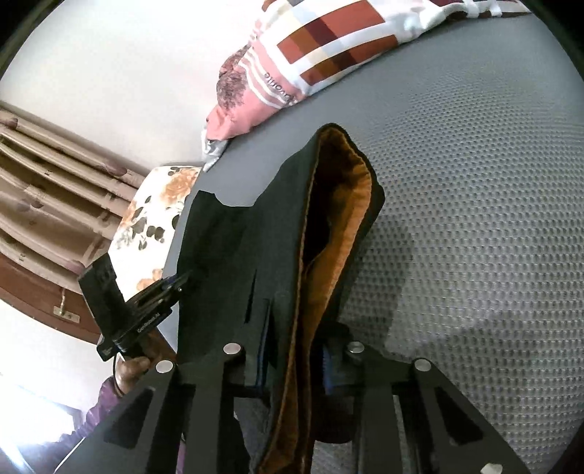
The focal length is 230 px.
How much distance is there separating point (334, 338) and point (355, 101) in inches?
11.26

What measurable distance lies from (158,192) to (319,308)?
2.978 ft

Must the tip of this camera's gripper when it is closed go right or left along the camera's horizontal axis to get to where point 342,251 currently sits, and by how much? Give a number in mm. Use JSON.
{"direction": "right", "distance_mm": 22}

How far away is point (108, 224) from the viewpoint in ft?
2.766

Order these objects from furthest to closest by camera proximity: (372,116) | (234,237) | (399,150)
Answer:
1. (234,237)
2. (372,116)
3. (399,150)

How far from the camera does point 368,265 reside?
0.161 m

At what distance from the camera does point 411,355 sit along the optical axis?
11.3 centimetres

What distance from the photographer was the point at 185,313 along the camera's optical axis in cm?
25.7

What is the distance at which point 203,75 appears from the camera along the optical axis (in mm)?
468

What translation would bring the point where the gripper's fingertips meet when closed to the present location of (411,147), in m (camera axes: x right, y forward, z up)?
(0.105, 0.034, 0.125)

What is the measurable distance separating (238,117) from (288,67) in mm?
174

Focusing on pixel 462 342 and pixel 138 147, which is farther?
pixel 138 147

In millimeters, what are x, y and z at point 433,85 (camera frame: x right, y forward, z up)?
(153, 156, 174)

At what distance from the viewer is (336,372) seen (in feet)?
0.219

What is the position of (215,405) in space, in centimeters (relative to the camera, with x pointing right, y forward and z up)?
(-2.2, 5.0, -4.5)

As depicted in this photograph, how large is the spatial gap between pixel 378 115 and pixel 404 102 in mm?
35

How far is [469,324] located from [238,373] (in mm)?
123

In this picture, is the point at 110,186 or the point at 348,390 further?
the point at 110,186

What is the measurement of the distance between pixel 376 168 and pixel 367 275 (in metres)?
0.099

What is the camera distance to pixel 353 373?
0.066 m

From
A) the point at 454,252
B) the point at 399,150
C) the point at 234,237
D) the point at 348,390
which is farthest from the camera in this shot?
the point at 234,237

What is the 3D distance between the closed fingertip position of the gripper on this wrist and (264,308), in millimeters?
35

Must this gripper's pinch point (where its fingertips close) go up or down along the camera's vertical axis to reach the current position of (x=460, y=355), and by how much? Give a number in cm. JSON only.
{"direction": "down", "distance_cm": 2.5}

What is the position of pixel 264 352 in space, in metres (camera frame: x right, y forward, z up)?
(-0.010, 0.076, -0.038)

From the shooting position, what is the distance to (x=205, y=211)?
0.957 feet

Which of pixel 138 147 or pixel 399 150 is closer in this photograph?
pixel 399 150

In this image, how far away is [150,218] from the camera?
2.375 ft
